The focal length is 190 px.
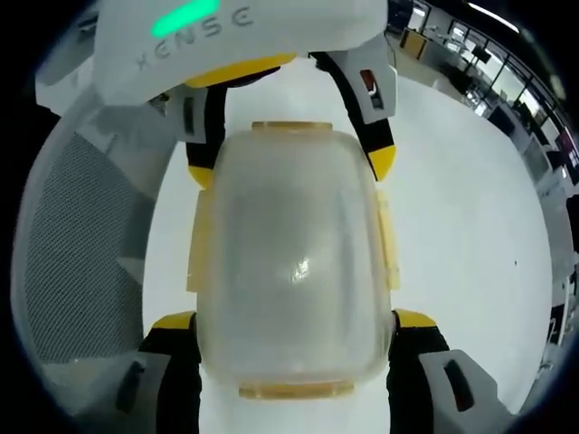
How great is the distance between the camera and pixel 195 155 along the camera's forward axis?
0.367ft

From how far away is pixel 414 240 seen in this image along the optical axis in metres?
0.178

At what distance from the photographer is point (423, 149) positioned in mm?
230

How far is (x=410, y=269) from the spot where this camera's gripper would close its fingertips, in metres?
0.117

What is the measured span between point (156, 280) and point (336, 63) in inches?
9.09

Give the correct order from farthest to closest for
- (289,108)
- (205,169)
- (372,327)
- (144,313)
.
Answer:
1. (289,108)
2. (144,313)
3. (205,169)
4. (372,327)

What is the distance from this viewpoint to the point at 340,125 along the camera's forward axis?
23.4cm

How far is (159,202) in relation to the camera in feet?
0.614

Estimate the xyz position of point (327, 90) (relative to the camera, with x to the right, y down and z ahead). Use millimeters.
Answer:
(59, -225, 268)

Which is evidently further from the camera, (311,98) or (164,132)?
(311,98)

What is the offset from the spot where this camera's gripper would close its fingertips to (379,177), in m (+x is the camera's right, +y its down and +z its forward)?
(0.055, -0.089, 0.004)

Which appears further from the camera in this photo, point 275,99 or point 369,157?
point 275,99

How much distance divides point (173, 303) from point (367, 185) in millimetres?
203

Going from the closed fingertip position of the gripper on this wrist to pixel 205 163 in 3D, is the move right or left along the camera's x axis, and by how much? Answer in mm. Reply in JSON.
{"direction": "left", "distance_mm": 70}

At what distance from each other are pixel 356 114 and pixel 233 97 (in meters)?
0.257

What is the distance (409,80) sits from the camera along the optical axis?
336mm

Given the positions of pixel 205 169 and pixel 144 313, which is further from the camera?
pixel 144 313

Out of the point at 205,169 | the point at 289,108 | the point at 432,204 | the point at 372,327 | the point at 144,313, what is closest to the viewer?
the point at 372,327

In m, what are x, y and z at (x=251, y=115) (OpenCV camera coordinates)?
(-0.058, -0.153, 0.238)

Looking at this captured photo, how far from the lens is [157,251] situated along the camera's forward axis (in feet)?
0.549

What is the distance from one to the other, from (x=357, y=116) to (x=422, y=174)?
182 mm

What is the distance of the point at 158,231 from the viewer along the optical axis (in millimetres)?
175

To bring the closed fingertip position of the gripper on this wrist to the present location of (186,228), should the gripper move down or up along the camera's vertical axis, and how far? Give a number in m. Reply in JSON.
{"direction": "up", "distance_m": 0.049}

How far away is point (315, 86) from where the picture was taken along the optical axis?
0.894 feet

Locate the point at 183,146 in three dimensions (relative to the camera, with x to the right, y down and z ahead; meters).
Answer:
(-0.150, -0.106, 0.218)

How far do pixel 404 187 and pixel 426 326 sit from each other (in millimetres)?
173

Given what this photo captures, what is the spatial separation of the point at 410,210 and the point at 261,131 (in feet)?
0.583
